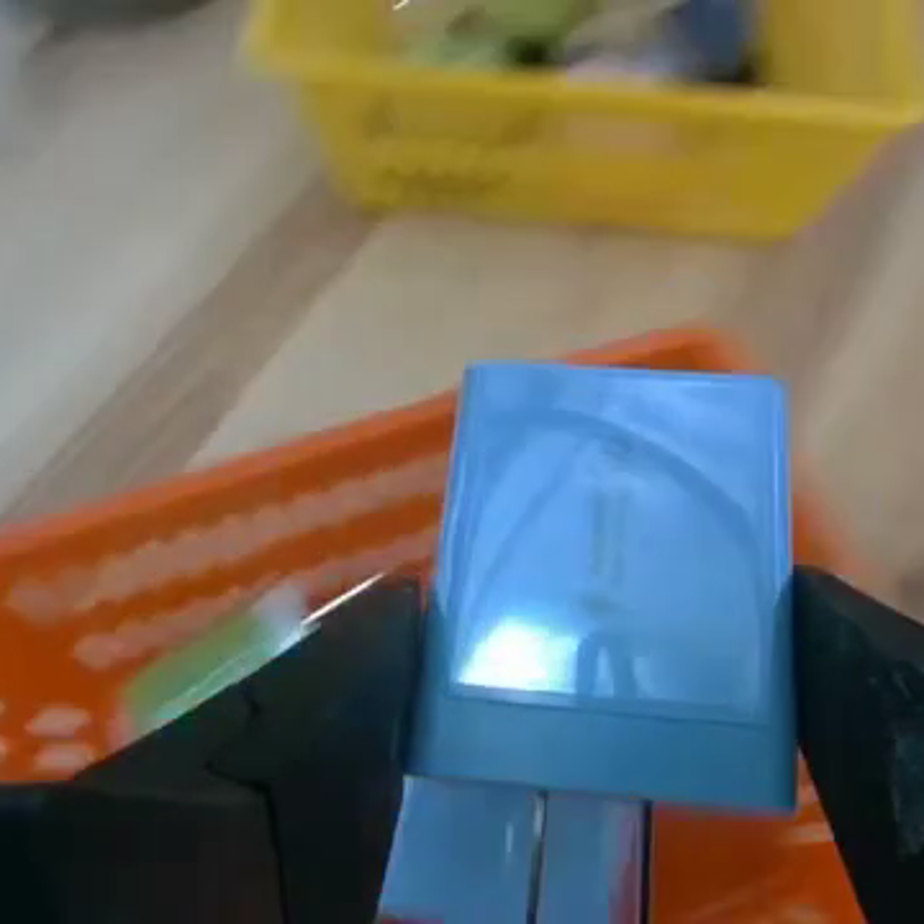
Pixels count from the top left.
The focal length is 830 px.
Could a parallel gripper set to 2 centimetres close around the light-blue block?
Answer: no
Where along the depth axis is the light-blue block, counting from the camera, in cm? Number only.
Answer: 10.0
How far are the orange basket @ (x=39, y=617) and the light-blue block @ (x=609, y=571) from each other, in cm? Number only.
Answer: 10.5
